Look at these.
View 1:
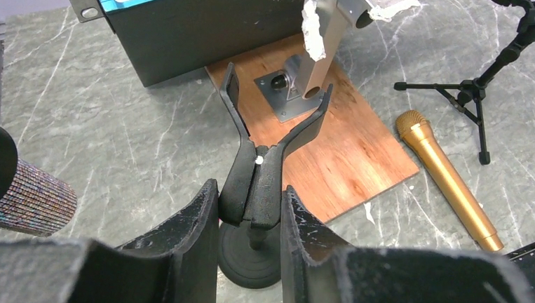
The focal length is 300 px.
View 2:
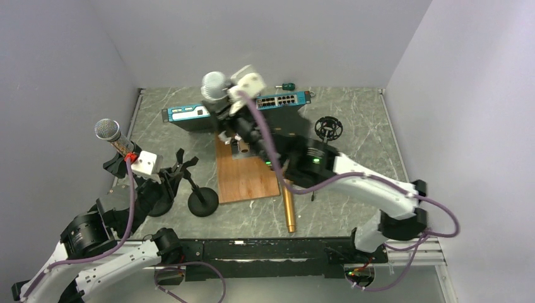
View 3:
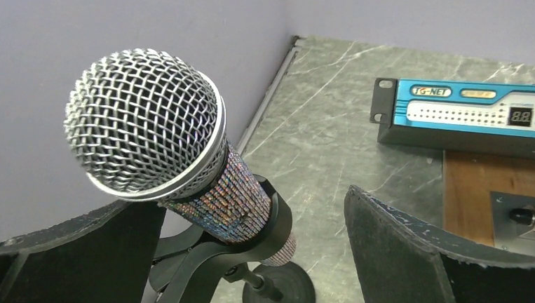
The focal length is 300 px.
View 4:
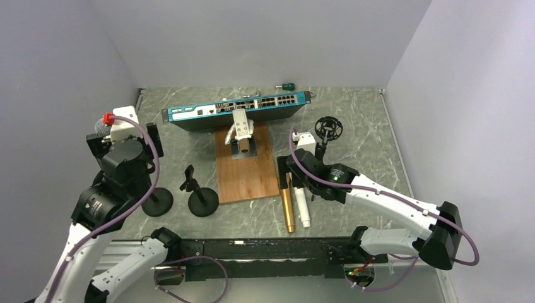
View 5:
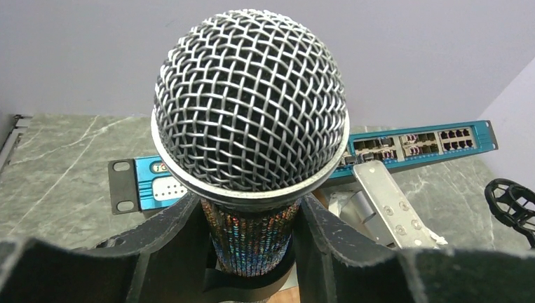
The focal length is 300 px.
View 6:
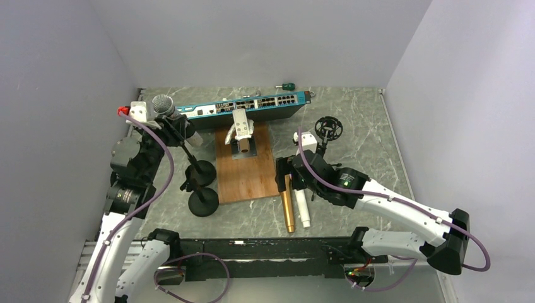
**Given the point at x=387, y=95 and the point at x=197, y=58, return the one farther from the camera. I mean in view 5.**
Between the point at x=387, y=95 and the point at x=197, y=58, the more distant from the lens is the point at x=387, y=95.

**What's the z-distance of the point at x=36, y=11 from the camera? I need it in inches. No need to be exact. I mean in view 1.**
The camera's distance to the point at x=36, y=11 comes out to 24 inches.

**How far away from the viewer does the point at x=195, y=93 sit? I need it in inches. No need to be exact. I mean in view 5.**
Relative to the camera, the point at x=195, y=93 sits at a depth of 3 inches.

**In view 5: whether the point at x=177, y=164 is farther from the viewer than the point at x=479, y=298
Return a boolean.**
true

